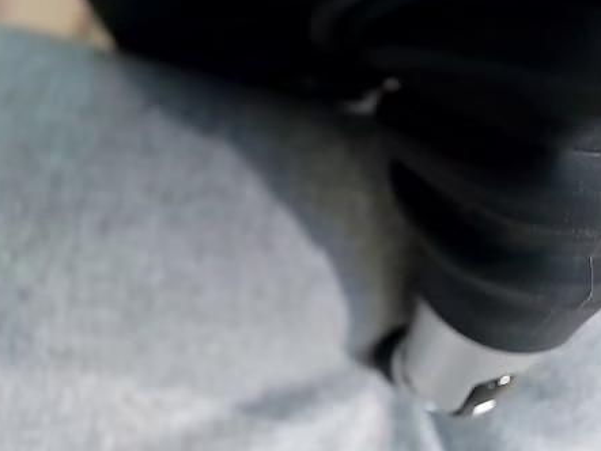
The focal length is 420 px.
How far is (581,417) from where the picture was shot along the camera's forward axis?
0.324 feet

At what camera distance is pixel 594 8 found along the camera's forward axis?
0.06 m

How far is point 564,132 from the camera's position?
62 millimetres

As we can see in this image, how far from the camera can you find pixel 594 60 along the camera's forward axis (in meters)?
0.06

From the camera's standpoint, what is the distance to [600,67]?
0.184ft

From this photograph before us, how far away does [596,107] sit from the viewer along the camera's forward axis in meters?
0.06

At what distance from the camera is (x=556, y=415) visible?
0.10m

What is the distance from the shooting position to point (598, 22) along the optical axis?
56mm

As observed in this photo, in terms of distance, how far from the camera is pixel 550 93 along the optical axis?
60 mm
